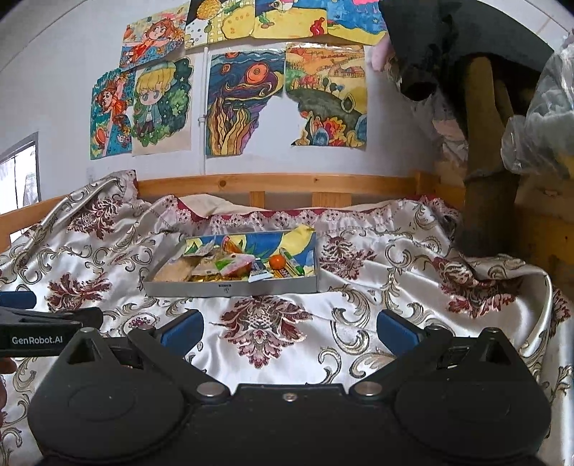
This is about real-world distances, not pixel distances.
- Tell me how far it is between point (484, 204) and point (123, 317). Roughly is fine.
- It's about 0.61 m.
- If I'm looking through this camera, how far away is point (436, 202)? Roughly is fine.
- Somewhere near 0.57 m.
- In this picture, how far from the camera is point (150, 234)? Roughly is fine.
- It's about 0.67 m away.
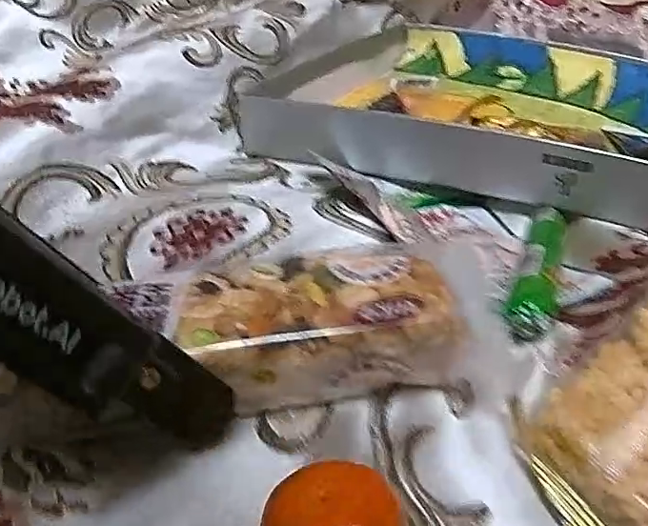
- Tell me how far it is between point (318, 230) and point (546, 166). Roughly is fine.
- It's about 0.12 m.
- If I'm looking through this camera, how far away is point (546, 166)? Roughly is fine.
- Somewhere near 0.32 m.
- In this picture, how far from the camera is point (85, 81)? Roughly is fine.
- It's about 0.35 m away.
